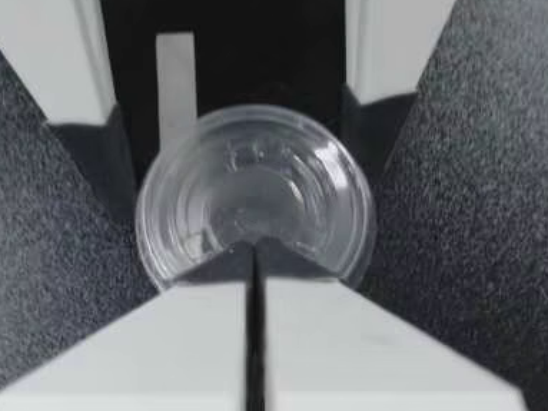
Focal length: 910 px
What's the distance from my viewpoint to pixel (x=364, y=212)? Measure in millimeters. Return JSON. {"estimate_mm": 160}
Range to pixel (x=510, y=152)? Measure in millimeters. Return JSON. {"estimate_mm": 207}
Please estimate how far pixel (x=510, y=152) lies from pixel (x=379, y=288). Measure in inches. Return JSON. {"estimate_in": 1.7}
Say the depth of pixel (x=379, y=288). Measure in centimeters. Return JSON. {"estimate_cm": 19.9}
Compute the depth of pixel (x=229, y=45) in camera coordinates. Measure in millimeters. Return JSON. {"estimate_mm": 213}
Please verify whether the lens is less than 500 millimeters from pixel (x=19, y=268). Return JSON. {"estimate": true}
